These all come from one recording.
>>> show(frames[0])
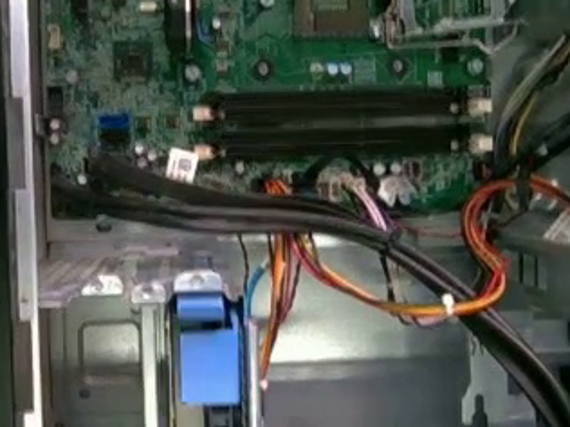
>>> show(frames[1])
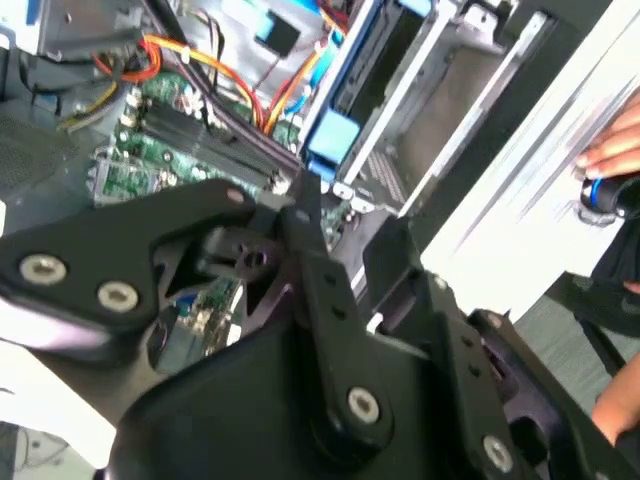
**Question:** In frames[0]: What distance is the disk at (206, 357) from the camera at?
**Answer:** About 10.1 in from the camera.

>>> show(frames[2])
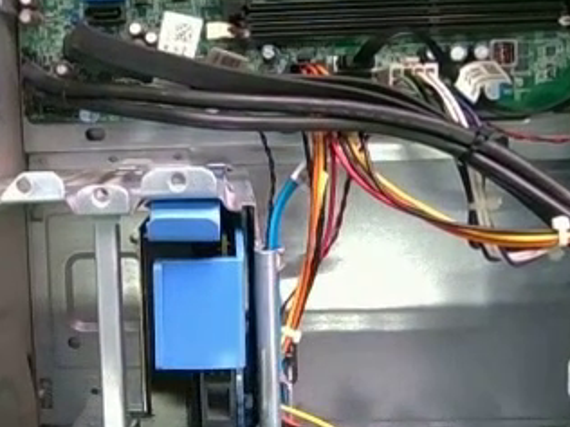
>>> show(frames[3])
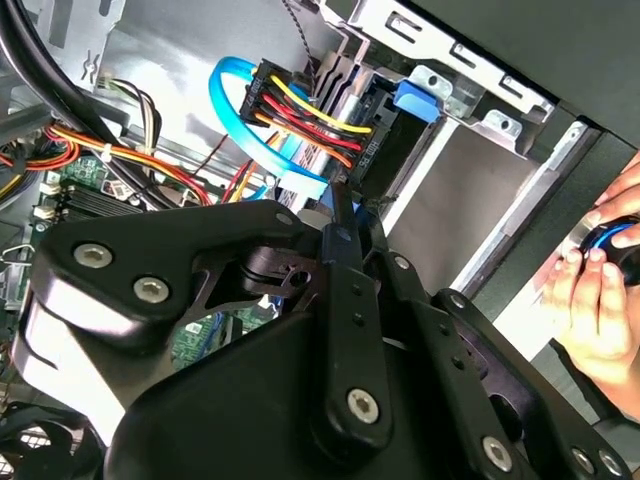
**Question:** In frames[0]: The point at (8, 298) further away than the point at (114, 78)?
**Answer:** No

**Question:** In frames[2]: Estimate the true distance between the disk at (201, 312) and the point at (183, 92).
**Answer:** 3.5 in

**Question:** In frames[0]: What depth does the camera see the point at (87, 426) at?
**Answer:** Somewhere near 15.8 in.

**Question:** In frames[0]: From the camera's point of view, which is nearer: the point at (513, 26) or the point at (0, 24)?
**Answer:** Pretty sure it's the point at (0, 24).

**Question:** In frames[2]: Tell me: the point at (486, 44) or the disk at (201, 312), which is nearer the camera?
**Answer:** The disk at (201, 312) sits closer.

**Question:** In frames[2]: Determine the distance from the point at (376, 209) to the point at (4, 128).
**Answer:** They're about 6.5 in apart.

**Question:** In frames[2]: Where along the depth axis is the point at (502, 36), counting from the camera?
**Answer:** The point at (502, 36) sits about 12.0 in away.

